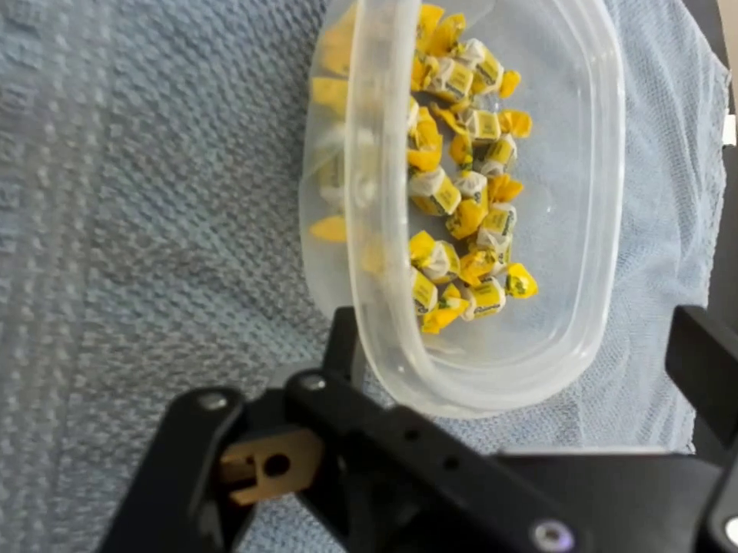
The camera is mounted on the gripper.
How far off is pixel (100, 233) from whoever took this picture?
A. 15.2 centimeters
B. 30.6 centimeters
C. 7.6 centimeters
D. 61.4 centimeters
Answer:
A.
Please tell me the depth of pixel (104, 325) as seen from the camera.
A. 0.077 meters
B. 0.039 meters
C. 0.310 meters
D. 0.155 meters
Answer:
D.
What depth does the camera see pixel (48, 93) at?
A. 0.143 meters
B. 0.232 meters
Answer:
A.
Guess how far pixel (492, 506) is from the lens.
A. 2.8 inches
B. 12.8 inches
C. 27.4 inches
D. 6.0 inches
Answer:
A.
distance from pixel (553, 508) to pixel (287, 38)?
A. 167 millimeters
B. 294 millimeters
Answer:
A.
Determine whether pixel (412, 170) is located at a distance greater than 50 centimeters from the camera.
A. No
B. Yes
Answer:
A.
